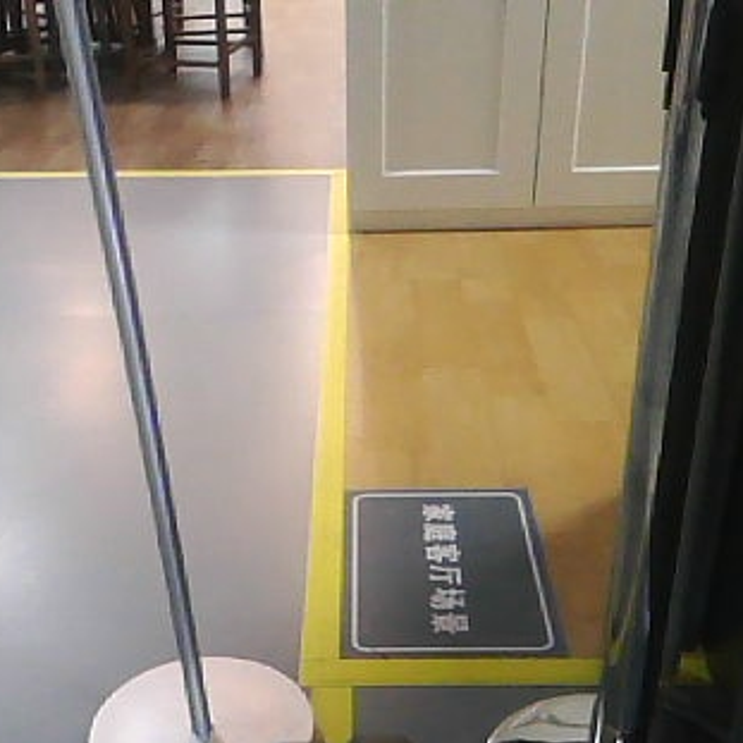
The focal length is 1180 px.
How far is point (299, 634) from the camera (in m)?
1.657
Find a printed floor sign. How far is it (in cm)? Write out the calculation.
Position in the image: (440, 574)
Endpoints: (349, 573), (543, 573)
Apparent size = 543 − 349 = 194 px
Real size ≈ 29.0 cm
Depth = focal length × real size ÷ apparent size = 1180 × 29.0 ÷ 194 = 176.4 cm
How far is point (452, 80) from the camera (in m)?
2.986
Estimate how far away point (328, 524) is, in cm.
190.3
